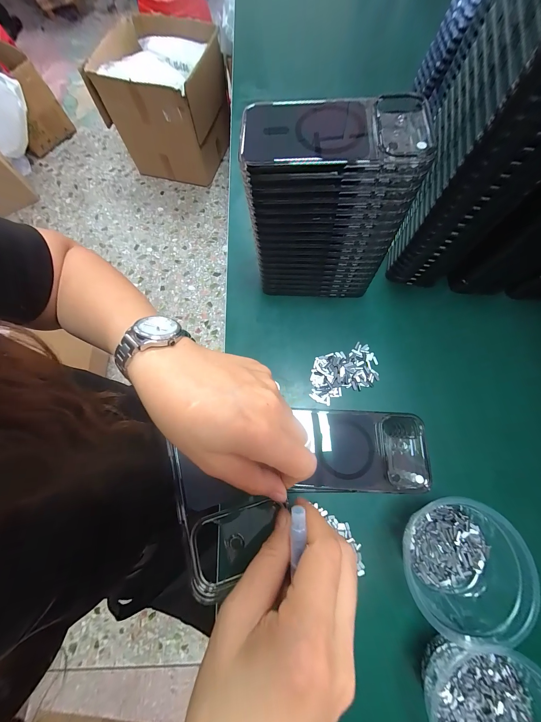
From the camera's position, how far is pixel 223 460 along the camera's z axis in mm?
153

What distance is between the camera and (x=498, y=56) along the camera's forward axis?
192 mm

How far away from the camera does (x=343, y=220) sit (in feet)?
0.763

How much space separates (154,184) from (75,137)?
2.122ft

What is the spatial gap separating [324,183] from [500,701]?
1.532 ft

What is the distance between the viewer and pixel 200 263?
125.9 centimetres

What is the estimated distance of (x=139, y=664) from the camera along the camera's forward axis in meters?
0.830

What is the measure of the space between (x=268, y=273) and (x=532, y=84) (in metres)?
0.244

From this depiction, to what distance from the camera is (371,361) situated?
33.0cm

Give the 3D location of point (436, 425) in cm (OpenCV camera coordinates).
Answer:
(27.3, 10.6, 40.6)

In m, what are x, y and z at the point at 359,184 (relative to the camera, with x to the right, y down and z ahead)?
(0.073, -0.143, 0.201)

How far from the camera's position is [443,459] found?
0.392 meters

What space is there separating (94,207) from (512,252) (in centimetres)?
188.9

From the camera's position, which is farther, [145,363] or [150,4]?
[150,4]

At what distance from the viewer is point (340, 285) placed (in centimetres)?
33.0

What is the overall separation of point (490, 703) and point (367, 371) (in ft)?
1.023

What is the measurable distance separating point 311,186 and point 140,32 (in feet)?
6.413

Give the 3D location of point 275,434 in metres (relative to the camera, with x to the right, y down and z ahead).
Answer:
(0.003, 0.043, 0.144)

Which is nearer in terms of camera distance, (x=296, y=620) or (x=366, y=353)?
(x=296, y=620)

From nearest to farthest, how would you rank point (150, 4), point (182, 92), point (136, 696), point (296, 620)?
point (296, 620)
point (136, 696)
point (182, 92)
point (150, 4)

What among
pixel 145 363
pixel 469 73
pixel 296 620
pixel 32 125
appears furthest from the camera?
pixel 32 125

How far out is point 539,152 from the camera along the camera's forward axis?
0.194 m

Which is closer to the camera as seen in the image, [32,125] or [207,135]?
[207,135]
